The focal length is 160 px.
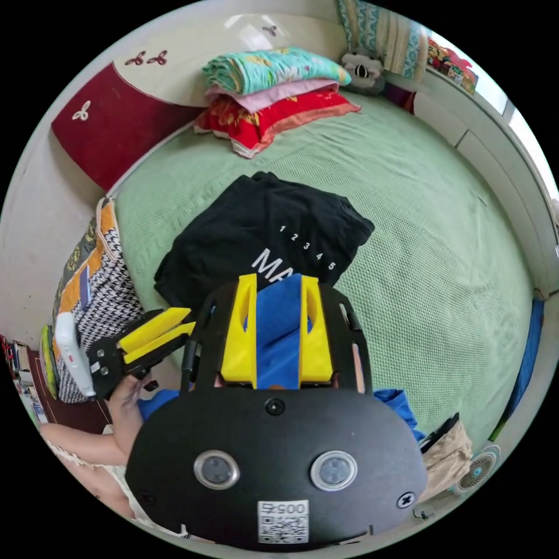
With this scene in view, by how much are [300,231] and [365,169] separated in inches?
13.48

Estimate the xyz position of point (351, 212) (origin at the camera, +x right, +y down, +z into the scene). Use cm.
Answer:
(13.8, -13.5, 28.0)

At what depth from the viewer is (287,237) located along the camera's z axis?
291 mm

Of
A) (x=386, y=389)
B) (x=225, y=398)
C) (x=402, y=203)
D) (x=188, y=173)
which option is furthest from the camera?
(x=188, y=173)

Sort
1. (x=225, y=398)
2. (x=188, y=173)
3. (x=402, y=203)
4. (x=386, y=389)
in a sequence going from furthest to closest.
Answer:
(x=188, y=173)
(x=402, y=203)
(x=386, y=389)
(x=225, y=398)

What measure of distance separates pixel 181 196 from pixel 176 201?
2.2 cm

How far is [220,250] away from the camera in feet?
0.97

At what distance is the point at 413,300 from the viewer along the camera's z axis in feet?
0.95

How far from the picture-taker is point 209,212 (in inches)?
11.99

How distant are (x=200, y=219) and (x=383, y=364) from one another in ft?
1.58

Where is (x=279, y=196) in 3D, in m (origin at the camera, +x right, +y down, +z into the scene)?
(-0.002, -0.179, 0.312)

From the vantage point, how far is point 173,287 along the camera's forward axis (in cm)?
31.2

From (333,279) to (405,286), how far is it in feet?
0.61

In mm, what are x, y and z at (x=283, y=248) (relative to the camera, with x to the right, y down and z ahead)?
(7, -61, 291)

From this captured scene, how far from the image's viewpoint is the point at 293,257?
0.29 metres

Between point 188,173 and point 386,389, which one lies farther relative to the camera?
point 188,173

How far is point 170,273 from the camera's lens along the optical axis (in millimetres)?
302

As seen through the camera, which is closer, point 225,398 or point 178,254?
point 225,398

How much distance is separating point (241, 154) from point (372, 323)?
596 millimetres

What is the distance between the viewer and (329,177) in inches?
14.99

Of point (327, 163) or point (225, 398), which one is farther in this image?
point (327, 163)

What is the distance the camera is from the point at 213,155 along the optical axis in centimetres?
43.8

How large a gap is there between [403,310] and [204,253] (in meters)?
0.43
